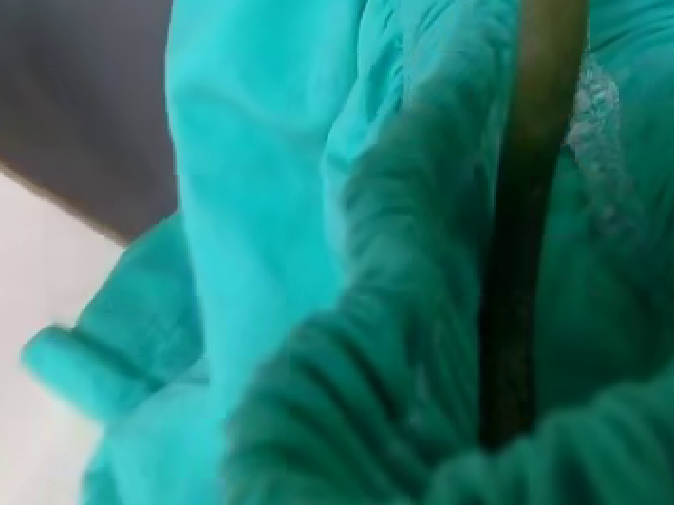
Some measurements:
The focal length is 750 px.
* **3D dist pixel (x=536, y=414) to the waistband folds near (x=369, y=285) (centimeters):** 2.6
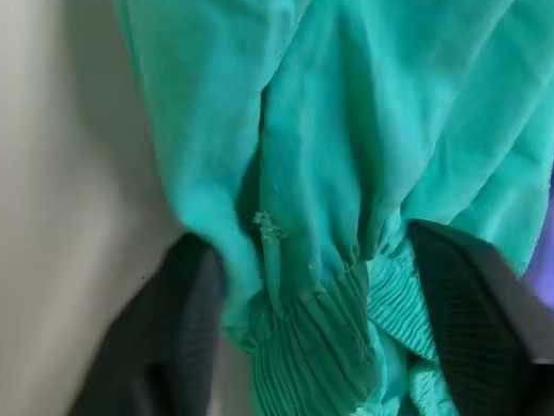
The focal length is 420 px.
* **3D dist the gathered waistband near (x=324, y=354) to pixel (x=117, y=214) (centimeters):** 5.7
